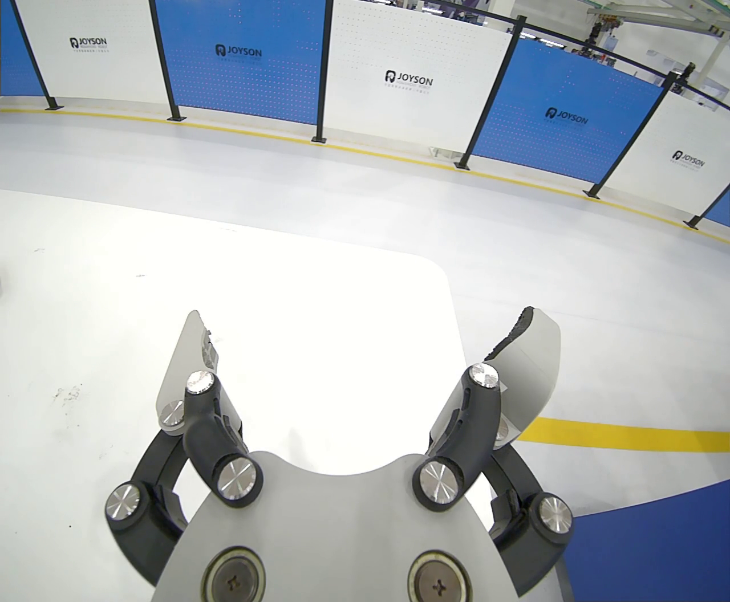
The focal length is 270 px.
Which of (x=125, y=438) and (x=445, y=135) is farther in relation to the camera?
(x=445, y=135)

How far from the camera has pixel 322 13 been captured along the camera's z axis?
1.913 meters

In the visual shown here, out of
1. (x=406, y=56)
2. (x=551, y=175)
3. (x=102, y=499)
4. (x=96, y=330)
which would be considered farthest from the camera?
(x=551, y=175)

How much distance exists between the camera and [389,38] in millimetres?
2015

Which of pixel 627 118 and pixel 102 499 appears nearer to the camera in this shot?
pixel 102 499

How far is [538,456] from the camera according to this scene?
1046mm

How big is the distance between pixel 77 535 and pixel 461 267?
1747 mm

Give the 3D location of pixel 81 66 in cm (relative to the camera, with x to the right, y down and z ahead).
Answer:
(-244.1, -203.9, 217.1)

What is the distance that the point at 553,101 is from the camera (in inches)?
87.69

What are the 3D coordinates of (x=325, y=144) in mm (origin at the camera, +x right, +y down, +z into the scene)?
(-281, -1411, 2580)

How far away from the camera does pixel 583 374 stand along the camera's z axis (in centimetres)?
129.1

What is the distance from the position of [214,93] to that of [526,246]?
2.906m

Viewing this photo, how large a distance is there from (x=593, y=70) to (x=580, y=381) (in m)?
2.565

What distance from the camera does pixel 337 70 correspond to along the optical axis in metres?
2.177

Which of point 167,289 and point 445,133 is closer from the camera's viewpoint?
point 167,289

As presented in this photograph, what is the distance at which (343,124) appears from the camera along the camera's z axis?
2483 millimetres

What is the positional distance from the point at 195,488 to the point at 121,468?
0.066 metres

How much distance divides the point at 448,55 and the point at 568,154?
1.529 metres

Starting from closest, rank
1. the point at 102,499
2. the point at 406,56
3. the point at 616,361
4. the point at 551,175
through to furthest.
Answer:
the point at 102,499
the point at 616,361
the point at 406,56
the point at 551,175

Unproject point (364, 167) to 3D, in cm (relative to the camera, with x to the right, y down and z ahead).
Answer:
(7.9, -109.1, 236.7)

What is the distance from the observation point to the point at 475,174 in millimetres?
2702

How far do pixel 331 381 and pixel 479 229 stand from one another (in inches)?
80.00

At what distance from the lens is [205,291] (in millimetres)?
353
